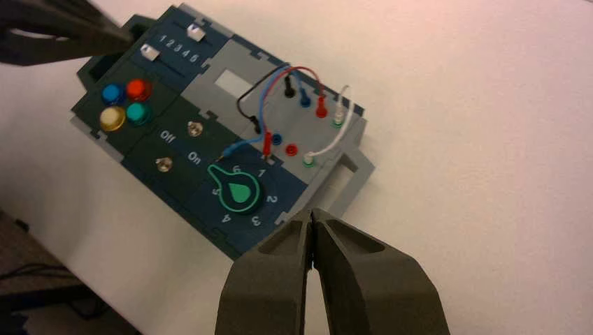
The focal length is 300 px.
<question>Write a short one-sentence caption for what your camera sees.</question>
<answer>A robot gripper hovers over a toy-like control board with buttons, switches, wires and a green dial on a pale table.</answer>
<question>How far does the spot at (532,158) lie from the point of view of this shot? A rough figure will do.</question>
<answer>38 cm</answer>
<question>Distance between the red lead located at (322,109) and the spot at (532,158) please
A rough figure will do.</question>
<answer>29 cm</answer>
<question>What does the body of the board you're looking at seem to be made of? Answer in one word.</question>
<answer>Plastic</answer>
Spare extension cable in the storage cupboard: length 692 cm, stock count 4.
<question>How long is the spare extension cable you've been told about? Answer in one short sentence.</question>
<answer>The spare extension cable is 692 cm long.</answer>
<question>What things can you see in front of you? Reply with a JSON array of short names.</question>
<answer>["control board", "coloured buttons", "toggle switches", "rotary dial", "plug-in wires", "white slider knobs", "pale tabletop", "gripper fingers"]</answer>
